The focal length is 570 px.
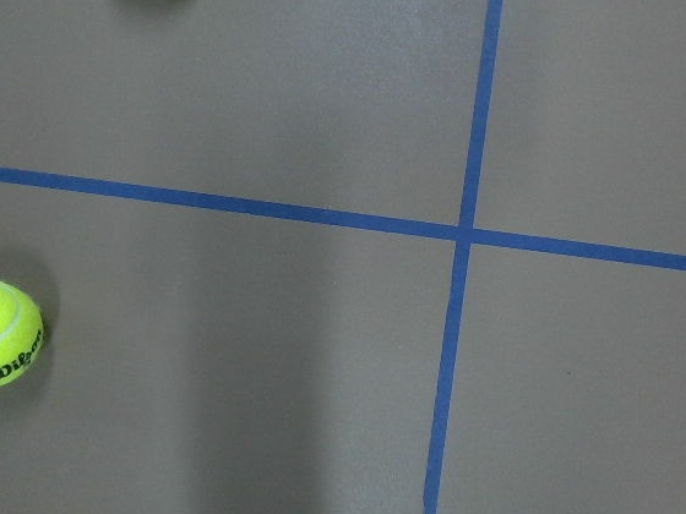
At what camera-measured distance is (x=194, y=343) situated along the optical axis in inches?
15.54

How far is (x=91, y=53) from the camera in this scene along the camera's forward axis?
396mm

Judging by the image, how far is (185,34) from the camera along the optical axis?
1.290ft

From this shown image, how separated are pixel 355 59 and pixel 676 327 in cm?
28.7

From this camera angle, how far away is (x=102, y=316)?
1.304ft

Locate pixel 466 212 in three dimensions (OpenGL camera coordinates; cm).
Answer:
(8.5, 3.1, -38.5)

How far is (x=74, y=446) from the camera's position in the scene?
399mm

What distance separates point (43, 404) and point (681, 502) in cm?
44.2

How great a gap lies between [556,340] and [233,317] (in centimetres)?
22.2

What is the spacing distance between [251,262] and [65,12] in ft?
0.72

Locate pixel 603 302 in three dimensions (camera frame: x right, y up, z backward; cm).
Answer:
(17.8, -3.1, -38.1)

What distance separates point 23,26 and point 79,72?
0.171 ft

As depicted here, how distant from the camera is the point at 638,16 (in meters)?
0.38

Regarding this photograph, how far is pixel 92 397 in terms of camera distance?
1.306 ft

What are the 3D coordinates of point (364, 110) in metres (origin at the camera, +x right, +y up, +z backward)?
(0.015, 0.101, -0.388)

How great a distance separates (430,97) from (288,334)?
0.19m

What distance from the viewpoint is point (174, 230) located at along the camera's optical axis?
1.295ft

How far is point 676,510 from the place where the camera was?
380 mm
